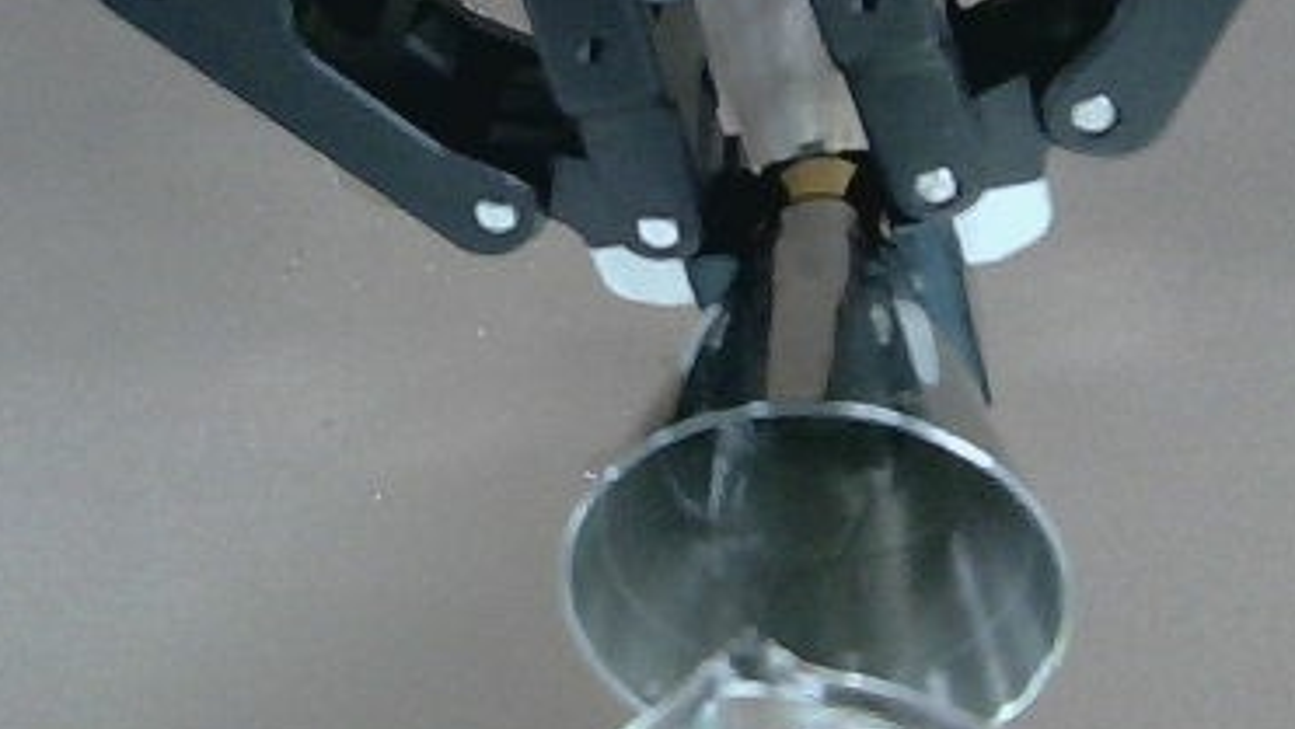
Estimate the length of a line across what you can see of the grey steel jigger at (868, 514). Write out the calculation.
Real span ≈ 3.9 cm
Edges: (678, 395), (1063, 636)
Apparent span = sqrt((1063 - 678)^2 + (636 - 395)^2) = 454 px
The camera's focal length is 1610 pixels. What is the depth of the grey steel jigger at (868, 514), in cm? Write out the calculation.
Distance = focal length * real span / apparent span = 1610 * 3.9 / 454 = 13.8 cm
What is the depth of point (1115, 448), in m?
0.314
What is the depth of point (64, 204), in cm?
33.5
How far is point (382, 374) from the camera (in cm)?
33.1
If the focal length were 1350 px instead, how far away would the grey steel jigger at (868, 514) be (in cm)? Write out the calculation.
Distance = focal length * real span / apparent span = 1350 * 3.9 / 454 = 11.6 cm
